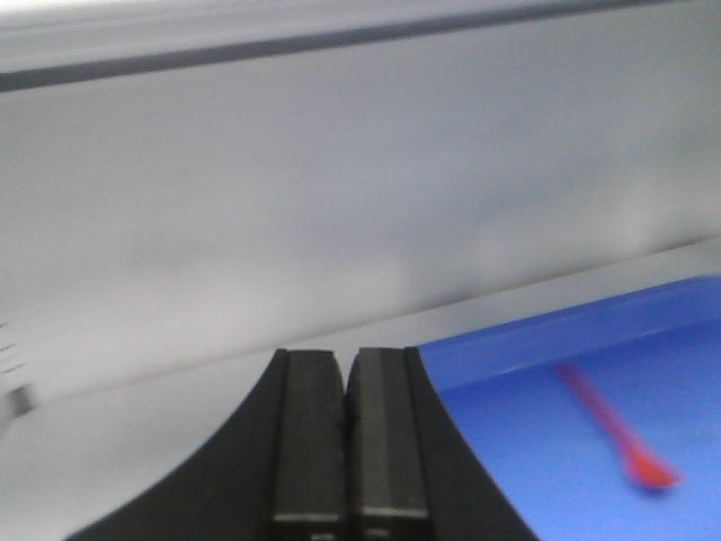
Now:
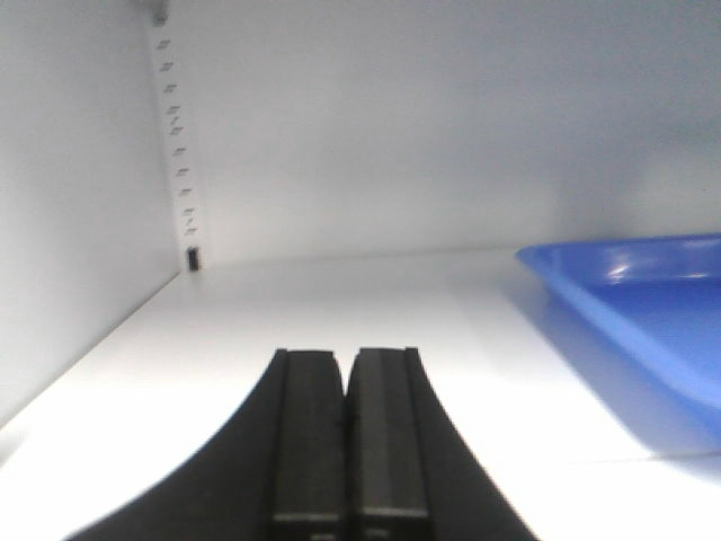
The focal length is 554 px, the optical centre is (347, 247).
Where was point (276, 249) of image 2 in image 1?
[120, 370]
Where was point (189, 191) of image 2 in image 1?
[6, 325]
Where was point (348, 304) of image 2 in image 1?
hidden
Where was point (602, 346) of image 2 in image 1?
hidden
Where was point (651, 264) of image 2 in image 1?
[494, 360]
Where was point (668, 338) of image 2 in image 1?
[514, 481]
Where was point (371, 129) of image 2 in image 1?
[208, 230]
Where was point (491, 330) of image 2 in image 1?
hidden
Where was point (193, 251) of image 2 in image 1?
[18, 392]
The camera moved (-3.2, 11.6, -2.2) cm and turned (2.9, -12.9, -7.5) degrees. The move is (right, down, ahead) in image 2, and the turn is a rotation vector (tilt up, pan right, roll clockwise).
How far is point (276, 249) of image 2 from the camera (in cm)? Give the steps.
Same point in image 1: (120, 370)
Lens distortion: small
Corrected for the turn = (120, 370) rotated by (-2.9, 12.9, 7.5) degrees = (239, 369)
Shift in y = 369 - 249 = 120 px
Pixels from centre = 369 - 247 = 122 px
Depth = (focal length * move down - pixels from centre * move ahead) / shift = (554 * 11.6 - 122 * (-2.2)) / 120 = (6426.4 - (-268.4)) / 120 = 6694.8 / 120 = 55.8 cm
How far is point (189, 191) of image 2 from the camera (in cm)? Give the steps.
Same point in image 1: (6, 325)
Lens distortion: small
Corrected for the turn = (6, 325) rotated by (-2.9, 12.9, 7.5) degrees = (150, 311)
Shift in y = 311 - 191 = 120 px
Pixels from centre = 311 - 247 = 64 px
Depth = (focal length * move down - pixels from centre * move ahead) / shift = (554 * 11.6 - 64 * (-2.2)) / 120 = (6426.4 - (-140.8)) / 120 = 6567.2 / 120 = 54.7 cm
